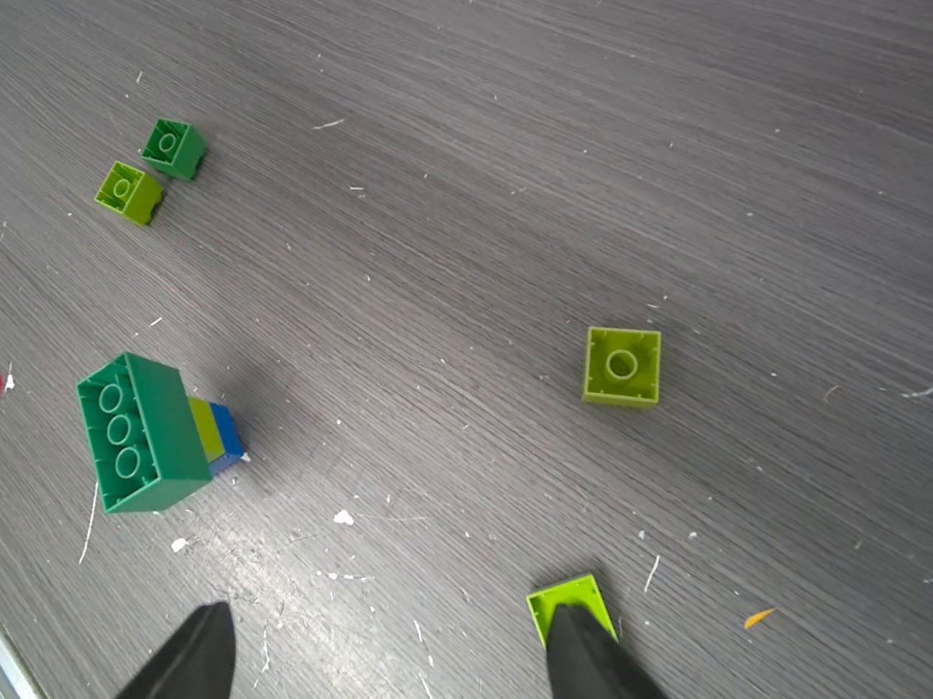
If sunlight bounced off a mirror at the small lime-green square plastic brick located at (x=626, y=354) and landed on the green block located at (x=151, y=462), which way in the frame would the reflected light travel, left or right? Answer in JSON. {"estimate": "left"}
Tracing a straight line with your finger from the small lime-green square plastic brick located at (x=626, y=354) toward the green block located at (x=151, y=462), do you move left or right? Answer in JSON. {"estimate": "left"}
